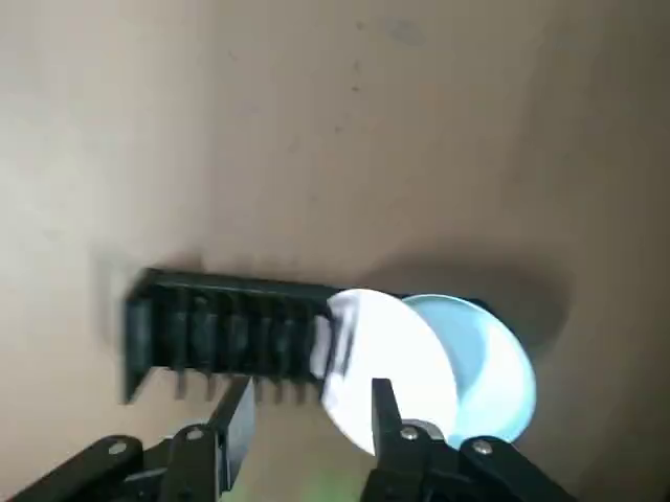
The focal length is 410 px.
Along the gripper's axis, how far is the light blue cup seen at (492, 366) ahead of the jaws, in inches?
10.5
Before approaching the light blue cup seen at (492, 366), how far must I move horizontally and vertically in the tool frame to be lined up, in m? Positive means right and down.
0.175, 0.099
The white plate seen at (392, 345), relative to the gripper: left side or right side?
right
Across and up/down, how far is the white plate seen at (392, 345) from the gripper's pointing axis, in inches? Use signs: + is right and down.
2.7, 3.1
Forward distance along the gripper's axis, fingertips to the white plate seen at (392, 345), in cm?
27.4
